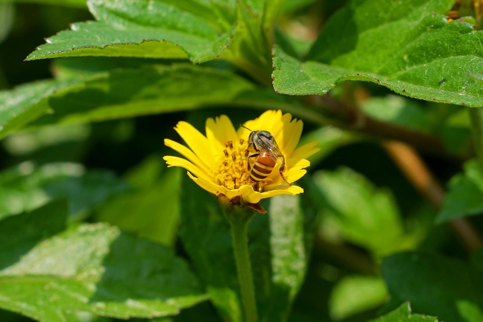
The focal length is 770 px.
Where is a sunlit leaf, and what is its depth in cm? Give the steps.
Location: (361, 212)
Edge pixels: (314, 175), (411, 247)
Span in pixels = √((411 - 314)² + (247 - 175)²) = 121 px
True span ≈ 2.8 cm
Distance = focal length · true span / span in pixels = 770 · 2.8 / 121 = 17.8 cm
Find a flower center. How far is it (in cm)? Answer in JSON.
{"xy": [235, 167], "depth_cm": 12.7}
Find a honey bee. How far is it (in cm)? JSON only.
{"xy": [263, 156], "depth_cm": 11.9}
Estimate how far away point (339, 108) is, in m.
0.146
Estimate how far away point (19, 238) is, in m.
0.134
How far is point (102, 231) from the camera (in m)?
0.135
